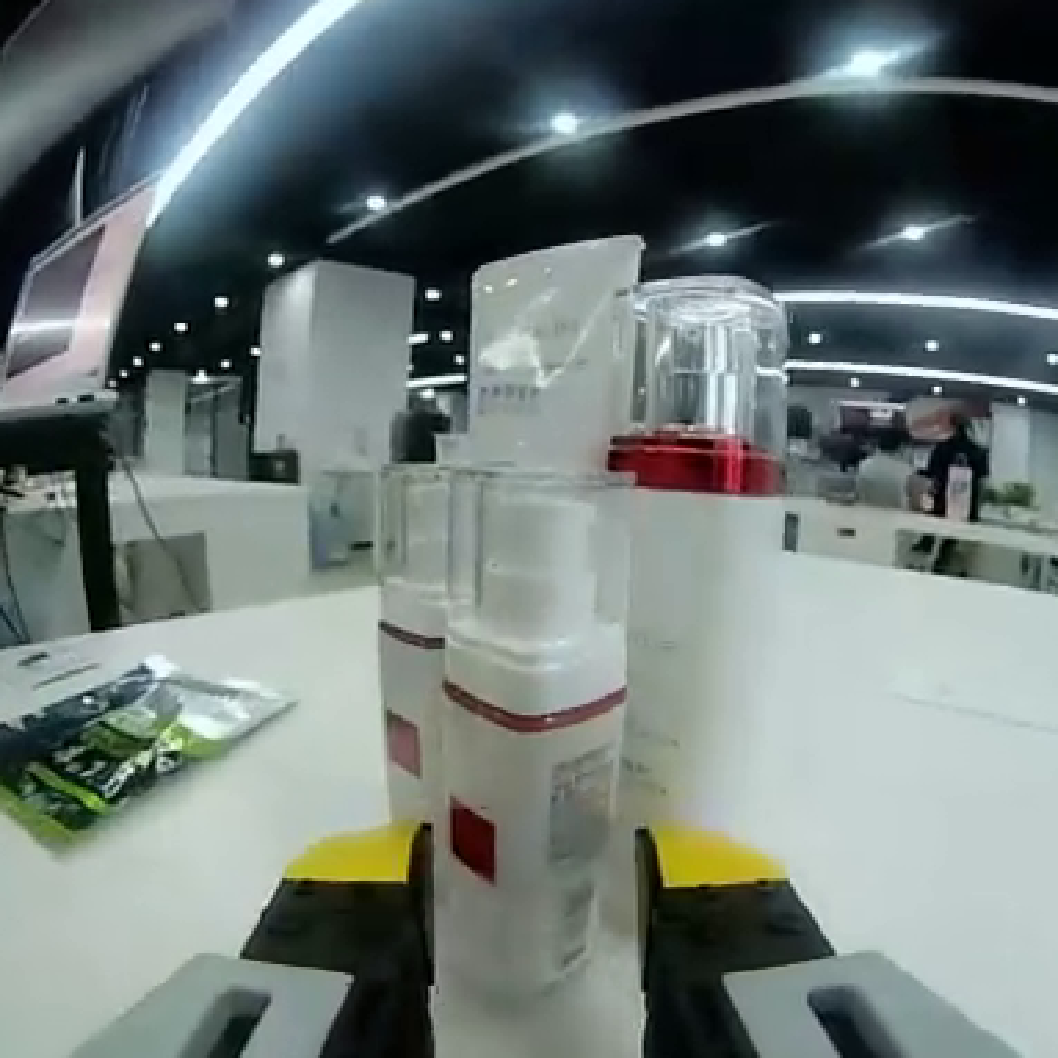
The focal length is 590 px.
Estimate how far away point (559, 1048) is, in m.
0.107
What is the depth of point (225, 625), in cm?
40.2
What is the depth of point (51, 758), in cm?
18.0
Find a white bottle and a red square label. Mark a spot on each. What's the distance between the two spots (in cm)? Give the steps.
White bottle: pixel (540, 553), depth: about 9.8 cm
Red square label: pixel (473, 835), depth: about 10.9 cm
Difference in the image plane: about 5.7 cm
Depth difference = 10.9 - 9.8 = 1.1 cm
Straight-line distance = sqrt(difference in the image plane^2 + depth difference^2) = sqrt(5.7^2 + 1.1^2) = 5.8 cm
